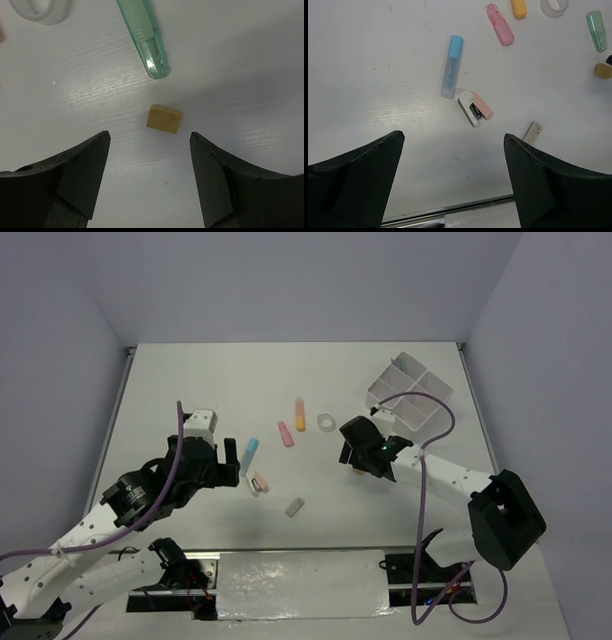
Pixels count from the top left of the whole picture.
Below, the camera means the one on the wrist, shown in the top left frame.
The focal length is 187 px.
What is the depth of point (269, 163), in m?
0.191
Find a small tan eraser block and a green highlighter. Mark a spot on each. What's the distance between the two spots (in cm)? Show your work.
Small tan eraser block: at (164, 119), depth: about 18.6 cm
Green highlighter: at (143, 38), depth: about 17.2 cm
Difference across the image: about 7.8 cm
Depth difference = 18.6 - 17.2 = 1.4 cm
Distance = sqrt(difference across the image^2 + depth difference^2) = sqrt(7.8^2 + 1.4^2) = 7.9 cm
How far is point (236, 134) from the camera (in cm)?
18.9
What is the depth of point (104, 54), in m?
0.191
